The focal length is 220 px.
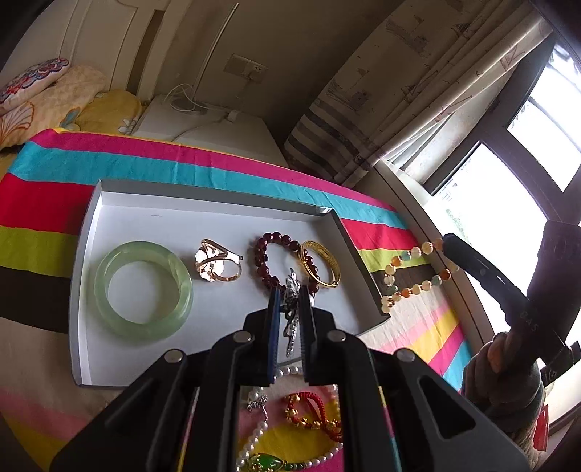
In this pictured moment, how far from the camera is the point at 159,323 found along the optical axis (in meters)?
0.124

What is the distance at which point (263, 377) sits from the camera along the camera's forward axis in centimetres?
6.5

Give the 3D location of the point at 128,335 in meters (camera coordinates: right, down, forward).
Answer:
(-0.108, 0.064, 0.110)

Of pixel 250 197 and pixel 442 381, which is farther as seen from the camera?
pixel 250 197

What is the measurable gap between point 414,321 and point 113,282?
1.292ft

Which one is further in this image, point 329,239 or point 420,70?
point 420,70

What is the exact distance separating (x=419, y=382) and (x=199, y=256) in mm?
171

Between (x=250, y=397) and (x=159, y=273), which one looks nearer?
(x=250, y=397)

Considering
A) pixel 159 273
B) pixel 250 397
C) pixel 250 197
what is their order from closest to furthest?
pixel 250 397 → pixel 159 273 → pixel 250 197

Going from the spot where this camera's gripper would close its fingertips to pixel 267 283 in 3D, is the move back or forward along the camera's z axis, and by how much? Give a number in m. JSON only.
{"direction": "forward", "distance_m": 0.076}

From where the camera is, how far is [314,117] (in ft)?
2.422

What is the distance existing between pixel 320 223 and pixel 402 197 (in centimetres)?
40.7

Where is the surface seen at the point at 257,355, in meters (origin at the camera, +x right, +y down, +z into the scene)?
(-0.012, 0.042, 0.073)

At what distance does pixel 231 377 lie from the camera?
0.188 ft

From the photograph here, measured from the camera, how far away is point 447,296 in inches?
17.37

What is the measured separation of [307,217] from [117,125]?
634 millimetres

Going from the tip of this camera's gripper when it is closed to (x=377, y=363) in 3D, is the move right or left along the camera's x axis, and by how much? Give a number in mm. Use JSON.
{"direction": "right", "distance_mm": 32}

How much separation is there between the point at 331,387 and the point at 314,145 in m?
0.775

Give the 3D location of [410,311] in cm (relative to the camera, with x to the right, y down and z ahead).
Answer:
(19.8, 11.8, 31.6)

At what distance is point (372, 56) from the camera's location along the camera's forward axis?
55.9 cm

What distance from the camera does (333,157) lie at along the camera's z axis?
0.799 meters

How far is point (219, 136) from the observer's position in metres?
0.640

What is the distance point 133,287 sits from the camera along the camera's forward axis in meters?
0.140

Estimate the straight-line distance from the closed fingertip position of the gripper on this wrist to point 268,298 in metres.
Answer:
0.077

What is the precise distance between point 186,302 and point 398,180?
64.7 cm

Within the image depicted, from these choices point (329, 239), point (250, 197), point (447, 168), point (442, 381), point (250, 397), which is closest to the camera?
point (442, 381)

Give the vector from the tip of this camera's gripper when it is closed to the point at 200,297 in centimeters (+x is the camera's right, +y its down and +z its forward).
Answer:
(-7.2, 1.3, 3.8)
